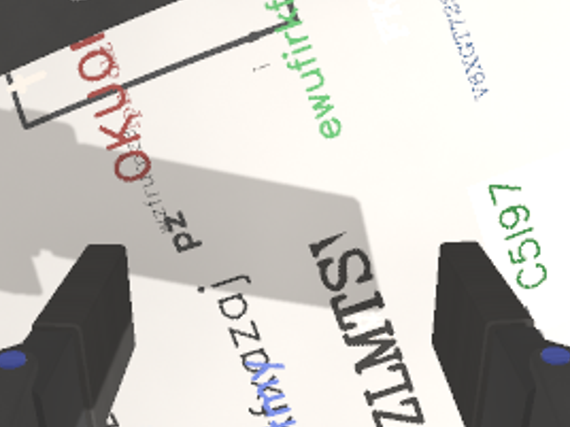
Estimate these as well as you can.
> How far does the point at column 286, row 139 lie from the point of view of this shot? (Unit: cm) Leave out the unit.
16.3
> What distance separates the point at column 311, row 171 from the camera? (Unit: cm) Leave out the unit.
16.4
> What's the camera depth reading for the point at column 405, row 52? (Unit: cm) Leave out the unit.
15.8
